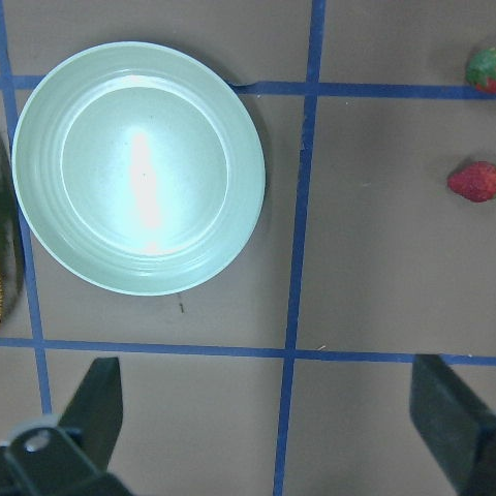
(1) Report fingertip-to-pale mint-green plate at pixel (x=140, y=165) range. I need it in centimetres. Round it. Number only.
Solution: 27
